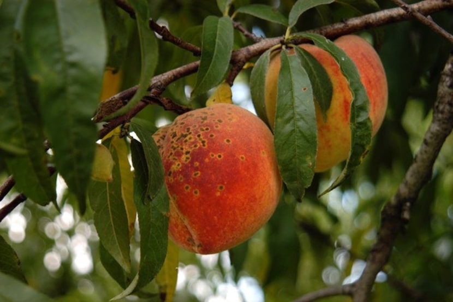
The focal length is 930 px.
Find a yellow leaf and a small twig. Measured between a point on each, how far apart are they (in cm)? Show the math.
Yellow leaf: pixel (126, 179), depth ≈ 51.3 cm
Small twig: pixel (174, 39), depth ≈ 48.5 cm
Offset in the image plane ≈ 7.9 cm
Depth offset = 51.3 - 48.5 = 2.8 cm
Distance = √(offset in the image plane² + depth offset²) = √(7.9² + 2.8²) = 8.4 cm
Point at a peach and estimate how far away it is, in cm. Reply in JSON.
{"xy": [219, 177], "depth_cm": 46.2}
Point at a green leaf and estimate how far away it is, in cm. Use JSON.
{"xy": [357, 108], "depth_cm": 45.1}
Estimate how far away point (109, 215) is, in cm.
47.4
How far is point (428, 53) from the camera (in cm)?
63.2
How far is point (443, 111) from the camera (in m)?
0.53
